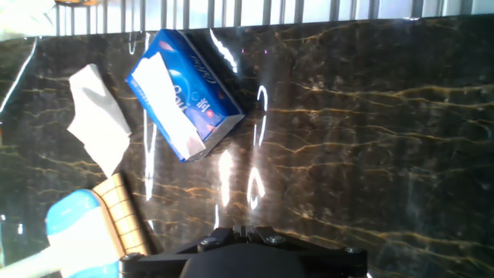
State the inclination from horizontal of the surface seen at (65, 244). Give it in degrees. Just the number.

6

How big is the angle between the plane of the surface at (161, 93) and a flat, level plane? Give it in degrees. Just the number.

2

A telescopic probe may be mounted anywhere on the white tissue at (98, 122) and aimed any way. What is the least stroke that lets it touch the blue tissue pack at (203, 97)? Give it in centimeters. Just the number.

7.4

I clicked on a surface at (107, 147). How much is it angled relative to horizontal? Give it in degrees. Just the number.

4

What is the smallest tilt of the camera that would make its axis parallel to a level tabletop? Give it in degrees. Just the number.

60

